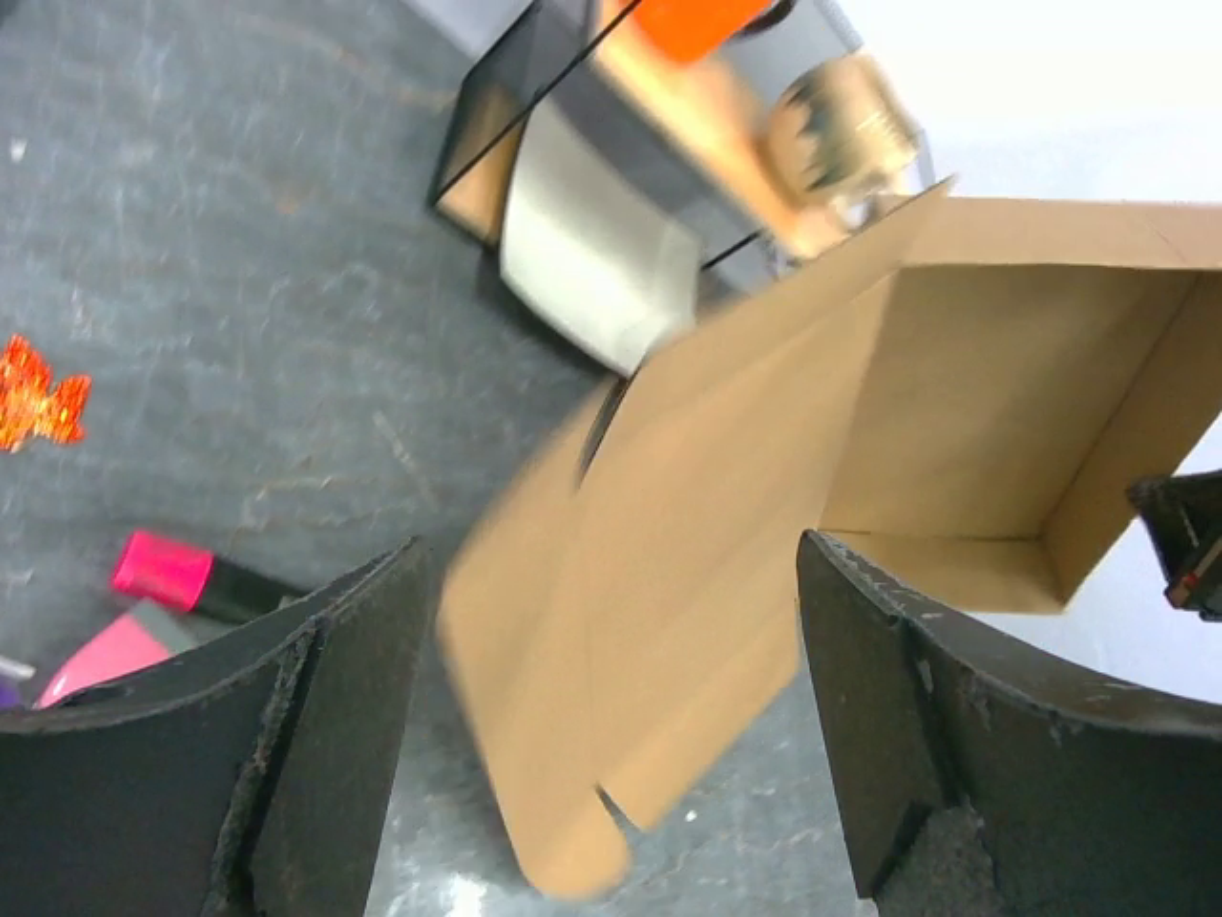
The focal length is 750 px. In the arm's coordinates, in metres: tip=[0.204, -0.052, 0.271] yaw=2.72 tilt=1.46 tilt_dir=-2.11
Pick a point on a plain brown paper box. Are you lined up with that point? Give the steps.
Plain brown paper box: at (948, 396)
Where the gripper would land, going straight down: (169, 732)
Gap right in the picture ≈ 0.310 m
Gap up in the picture ≈ 0.203 m
Picture right, in the arm's axes = (cos(yaw), sin(yaw)) = (cos(2.72), sin(2.72)) = (-0.912, 0.409)
Picture up, in the arm's axes = (-sin(yaw), cos(yaw)) = (-0.409, -0.912)
Move = gap right · picture right + gap up · picture up = 0.310 · (-0.912, 0.409) + 0.203 · (-0.409, -0.912) = (-0.366, -0.058) m
Target = tip + move = (0.204, -0.052) + (-0.366, -0.058) = (-0.162, -0.110) m
Length of the move = √((-0.366)² + (-0.058)²) = 0.371 m
Lined up (within 0.02 m)? 0.371 ≥ 0.02, so no
